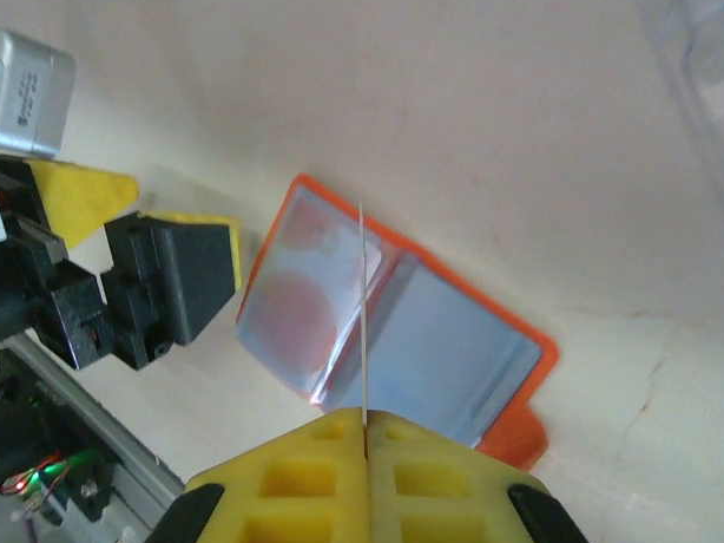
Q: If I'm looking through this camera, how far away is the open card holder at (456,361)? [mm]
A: Looks like 200 mm.
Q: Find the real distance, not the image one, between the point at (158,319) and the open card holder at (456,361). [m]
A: I get 0.132 m.
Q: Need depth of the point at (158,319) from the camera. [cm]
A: 20.5 cm or so.
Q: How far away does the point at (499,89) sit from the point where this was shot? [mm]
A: Roughly 183 mm from the viewpoint.
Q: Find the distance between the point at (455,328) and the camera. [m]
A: Looks like 0.200 m.
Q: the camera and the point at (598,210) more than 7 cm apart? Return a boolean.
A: True
